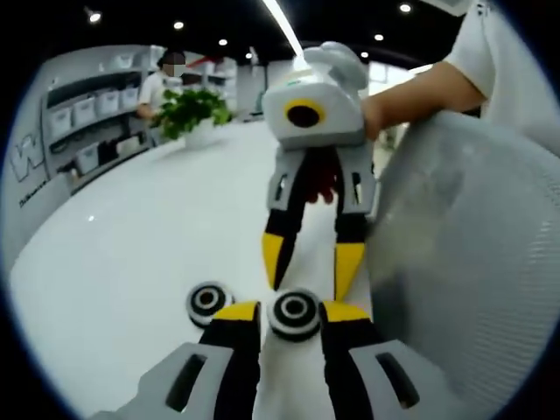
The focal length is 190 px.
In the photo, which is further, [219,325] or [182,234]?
[182,234]

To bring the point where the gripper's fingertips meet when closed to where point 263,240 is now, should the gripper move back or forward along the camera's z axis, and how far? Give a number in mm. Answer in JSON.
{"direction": "forward", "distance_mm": 44}

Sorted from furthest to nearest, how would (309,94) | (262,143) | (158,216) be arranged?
(262,143) > (158,216) > (309,94)

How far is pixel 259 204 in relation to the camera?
29.5cm

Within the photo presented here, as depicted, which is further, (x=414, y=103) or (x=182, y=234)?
(x=182, y=234)

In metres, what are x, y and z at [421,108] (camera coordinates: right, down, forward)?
(0.175, -0.138, 0.164)

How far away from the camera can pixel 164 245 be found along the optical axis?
0.691 ft

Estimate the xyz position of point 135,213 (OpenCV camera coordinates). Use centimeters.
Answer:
(-29.7, -0.3, 27.9)

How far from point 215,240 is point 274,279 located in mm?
109

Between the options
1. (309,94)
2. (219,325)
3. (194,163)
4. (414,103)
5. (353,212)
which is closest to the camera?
(219,325)

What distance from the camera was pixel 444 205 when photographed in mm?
136

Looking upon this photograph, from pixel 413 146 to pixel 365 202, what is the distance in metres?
0.154

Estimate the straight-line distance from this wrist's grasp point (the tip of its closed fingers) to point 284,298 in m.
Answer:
0.020

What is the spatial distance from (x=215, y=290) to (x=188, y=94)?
0.787m

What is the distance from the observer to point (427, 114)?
6.58 inches

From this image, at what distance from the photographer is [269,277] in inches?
5.99

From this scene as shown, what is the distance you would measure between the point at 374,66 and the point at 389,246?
5.436 meters

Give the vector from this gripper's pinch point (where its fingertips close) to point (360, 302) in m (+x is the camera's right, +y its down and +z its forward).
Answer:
(0.064, 0.020, 0.031)

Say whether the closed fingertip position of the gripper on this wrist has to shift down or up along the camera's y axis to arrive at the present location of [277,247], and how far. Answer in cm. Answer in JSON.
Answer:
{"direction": "up", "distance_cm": 3.3}

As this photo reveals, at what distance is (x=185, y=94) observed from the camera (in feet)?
1.882

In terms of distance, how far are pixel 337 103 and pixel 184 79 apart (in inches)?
137.76

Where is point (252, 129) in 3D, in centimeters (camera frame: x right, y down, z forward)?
(-21.9, -55.5, 110.6)

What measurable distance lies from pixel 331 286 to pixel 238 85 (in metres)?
5.414

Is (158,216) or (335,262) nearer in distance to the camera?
(335,262)

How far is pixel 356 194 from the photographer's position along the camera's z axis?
0.459 ft

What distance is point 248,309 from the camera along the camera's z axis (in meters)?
0.095

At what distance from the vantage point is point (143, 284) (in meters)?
0.154
